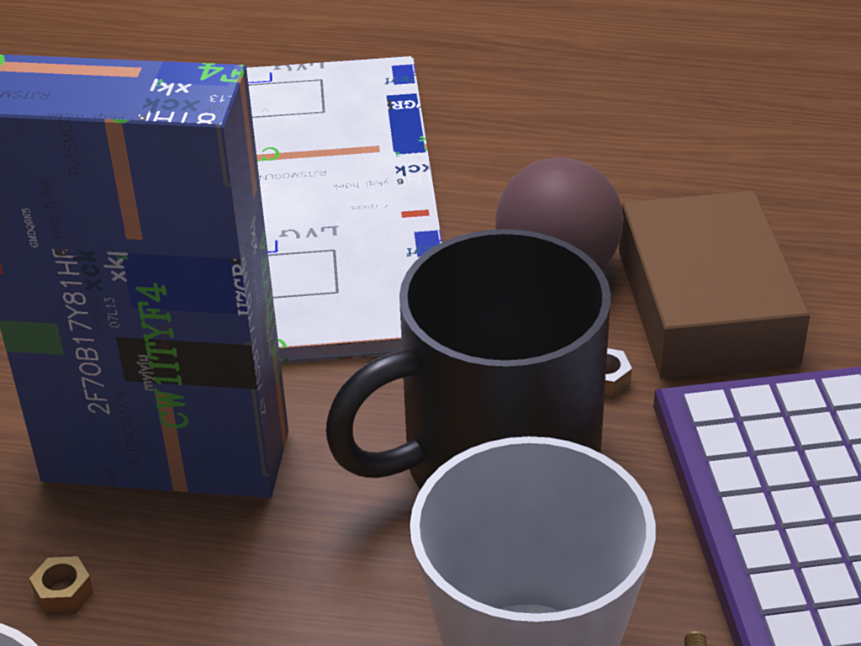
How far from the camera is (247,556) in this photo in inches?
24.55

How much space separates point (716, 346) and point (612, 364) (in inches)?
1.74

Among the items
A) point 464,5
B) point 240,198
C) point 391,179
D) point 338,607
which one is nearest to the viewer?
point 240,198

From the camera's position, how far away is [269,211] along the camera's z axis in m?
0.770

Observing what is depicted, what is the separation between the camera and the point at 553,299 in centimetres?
64.7

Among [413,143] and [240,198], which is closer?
[240,198]

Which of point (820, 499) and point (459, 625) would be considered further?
point (820, 499)

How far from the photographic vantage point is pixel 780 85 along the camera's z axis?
0.857 m

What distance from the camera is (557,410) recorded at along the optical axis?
23.53 inches

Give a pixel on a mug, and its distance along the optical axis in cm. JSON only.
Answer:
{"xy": [490, 320], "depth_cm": 66.3}

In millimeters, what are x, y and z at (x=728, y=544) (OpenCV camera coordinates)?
(110, 82, 604)

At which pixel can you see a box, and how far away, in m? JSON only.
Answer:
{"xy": [139, 275], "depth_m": 0.575}

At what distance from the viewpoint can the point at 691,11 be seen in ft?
3.002

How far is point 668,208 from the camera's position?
732 mm

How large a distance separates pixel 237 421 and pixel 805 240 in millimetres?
294

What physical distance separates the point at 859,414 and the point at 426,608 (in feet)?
0.625

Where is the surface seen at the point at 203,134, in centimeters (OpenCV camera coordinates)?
(-7.4, -6.1, 53.1)

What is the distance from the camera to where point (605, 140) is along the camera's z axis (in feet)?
2.702

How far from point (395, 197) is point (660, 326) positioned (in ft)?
0.525
